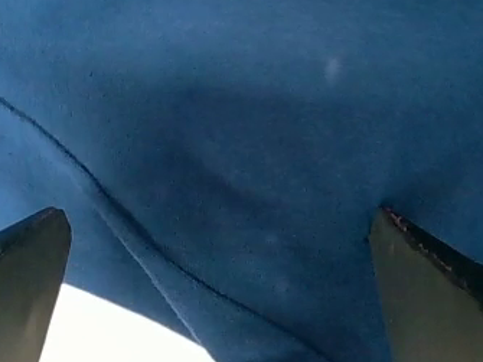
The camera's distance to the blue t-shirt at (219, 32) comes out to 130 mm.
